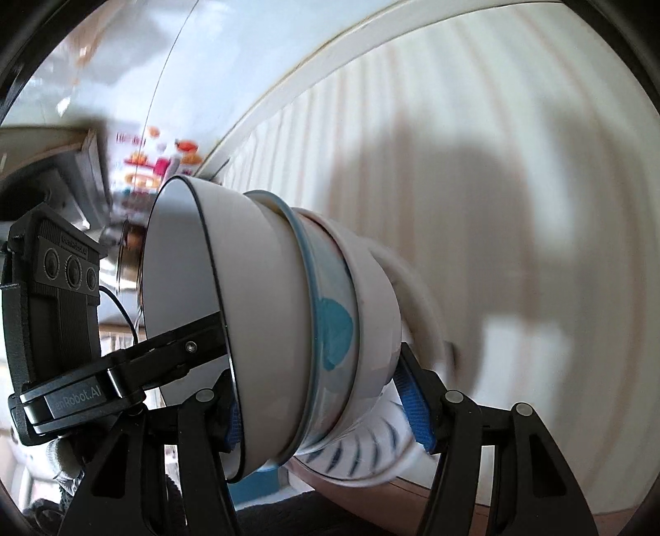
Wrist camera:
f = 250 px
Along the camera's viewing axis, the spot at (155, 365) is 94 millimeters out.
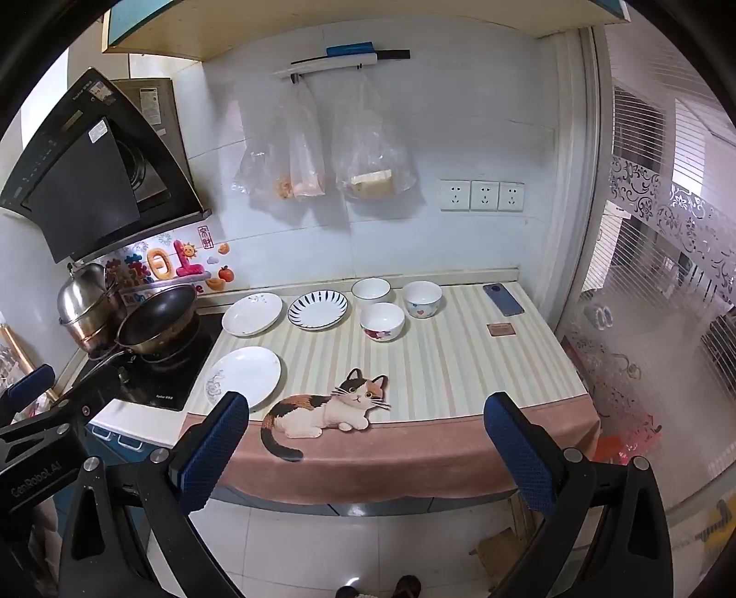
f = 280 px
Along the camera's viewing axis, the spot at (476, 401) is 569 millimeters out.
